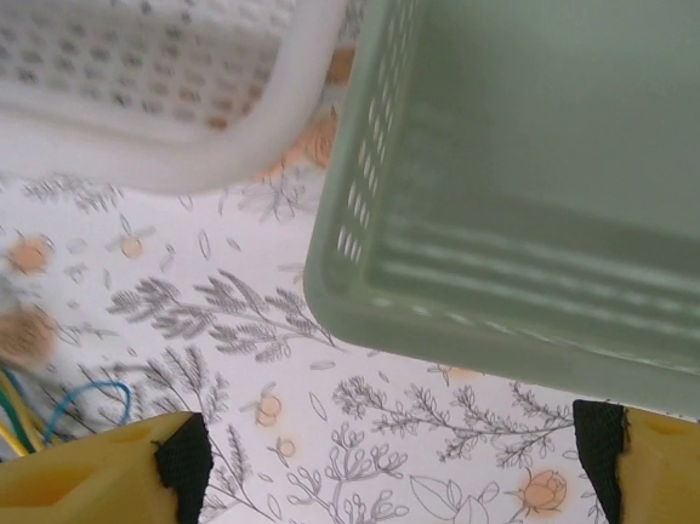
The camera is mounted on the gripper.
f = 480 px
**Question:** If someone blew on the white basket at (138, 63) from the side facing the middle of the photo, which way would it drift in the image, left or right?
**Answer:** left

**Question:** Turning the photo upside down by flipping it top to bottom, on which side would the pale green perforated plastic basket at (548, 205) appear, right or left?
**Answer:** right

